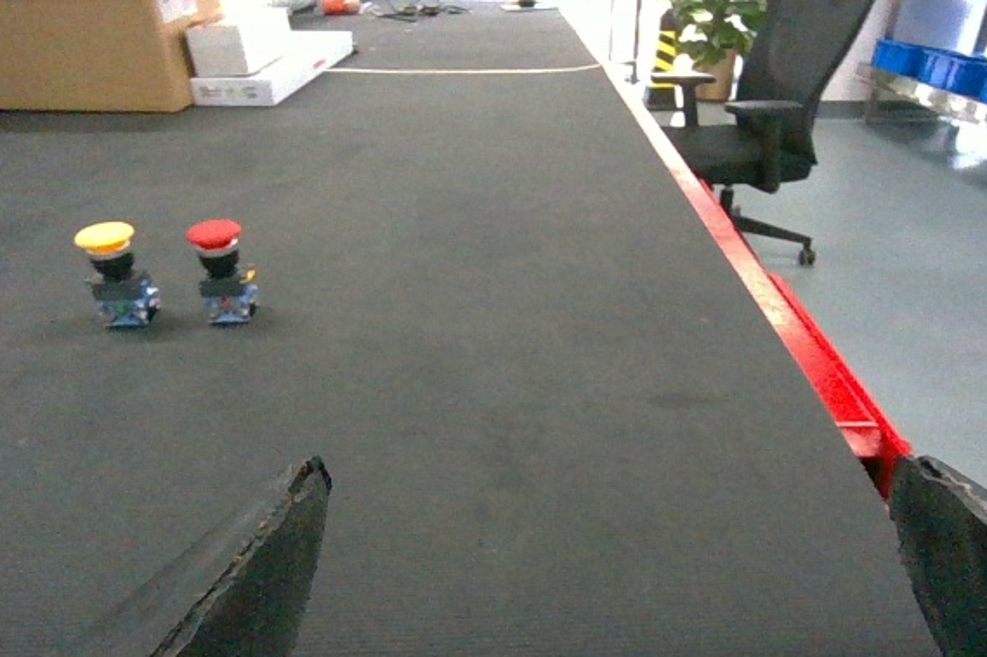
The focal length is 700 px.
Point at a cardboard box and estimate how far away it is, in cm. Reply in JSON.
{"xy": [236, 45], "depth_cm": 112.7}
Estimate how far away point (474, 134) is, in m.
1.03
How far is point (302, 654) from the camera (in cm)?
31.5
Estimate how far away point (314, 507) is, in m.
0.10
